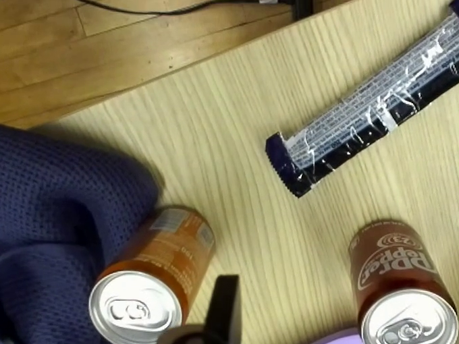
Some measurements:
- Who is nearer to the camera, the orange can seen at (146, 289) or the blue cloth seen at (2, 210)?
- the orange can
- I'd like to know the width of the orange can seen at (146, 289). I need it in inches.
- ~2.1 in
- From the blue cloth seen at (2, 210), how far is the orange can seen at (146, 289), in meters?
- ~0.127 m
